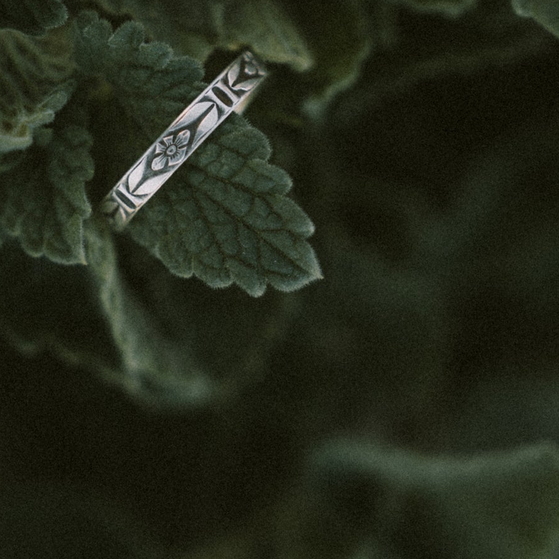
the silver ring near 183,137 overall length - 2cm
